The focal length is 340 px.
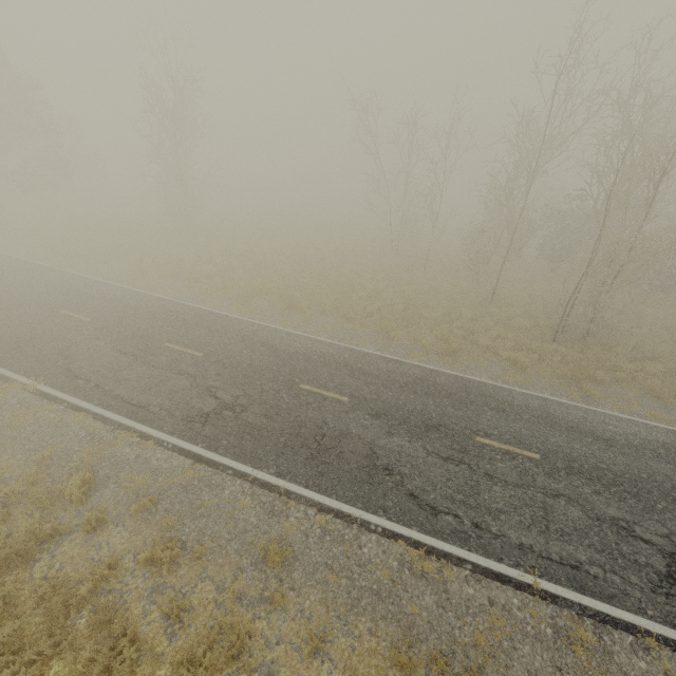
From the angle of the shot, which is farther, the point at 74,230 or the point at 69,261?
the point at 74,230

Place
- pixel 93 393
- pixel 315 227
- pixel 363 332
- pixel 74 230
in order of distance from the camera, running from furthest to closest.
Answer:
pixel 315 227
pixel 74 230
pixel 363 332
pixel 93 393

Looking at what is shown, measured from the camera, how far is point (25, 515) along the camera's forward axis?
6785mm

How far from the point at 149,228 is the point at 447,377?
28318mm

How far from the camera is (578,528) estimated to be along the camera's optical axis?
26.1 feet

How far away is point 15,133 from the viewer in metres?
27.2

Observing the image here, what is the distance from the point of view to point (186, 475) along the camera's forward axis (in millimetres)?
8453

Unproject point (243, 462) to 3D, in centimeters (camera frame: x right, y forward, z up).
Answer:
(-248, 887, -326)

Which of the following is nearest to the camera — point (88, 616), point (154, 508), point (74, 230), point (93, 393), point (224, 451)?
point (88, 616)

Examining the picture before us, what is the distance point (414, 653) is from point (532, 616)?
2.49 meters

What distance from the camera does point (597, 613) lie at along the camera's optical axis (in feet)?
21.5

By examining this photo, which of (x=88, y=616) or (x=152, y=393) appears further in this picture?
(x=152, y=393)

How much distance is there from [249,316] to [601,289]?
16868 millimetres

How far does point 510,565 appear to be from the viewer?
23.5 feet

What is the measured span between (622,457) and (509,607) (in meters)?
6.40

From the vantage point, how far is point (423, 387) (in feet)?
40.5

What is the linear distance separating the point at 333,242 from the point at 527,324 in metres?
18.5

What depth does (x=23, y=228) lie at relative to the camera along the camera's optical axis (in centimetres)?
2597

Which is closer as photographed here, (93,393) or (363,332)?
(93,393)

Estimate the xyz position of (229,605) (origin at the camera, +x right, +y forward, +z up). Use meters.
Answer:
(-2.00, 6.25, -4.95)

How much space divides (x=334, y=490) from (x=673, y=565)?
7.58 m

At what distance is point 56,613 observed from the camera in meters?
5.61
